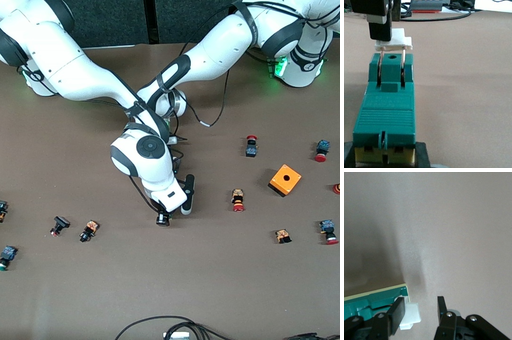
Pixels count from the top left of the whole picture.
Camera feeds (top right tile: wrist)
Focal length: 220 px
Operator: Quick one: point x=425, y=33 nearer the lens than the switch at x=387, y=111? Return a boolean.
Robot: False
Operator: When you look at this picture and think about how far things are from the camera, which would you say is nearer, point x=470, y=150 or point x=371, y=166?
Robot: Point x=371, y=166.
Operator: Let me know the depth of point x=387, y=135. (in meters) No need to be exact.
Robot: 0.14 metres.
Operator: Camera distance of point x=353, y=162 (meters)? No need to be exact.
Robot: 0.15 metres.
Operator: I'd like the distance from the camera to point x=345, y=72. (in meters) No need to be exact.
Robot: 0.29 metres.
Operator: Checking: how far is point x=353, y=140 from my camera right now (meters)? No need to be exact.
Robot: 0.14 metres.
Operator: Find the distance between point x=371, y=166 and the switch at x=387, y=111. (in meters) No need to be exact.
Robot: 0.04 metres.
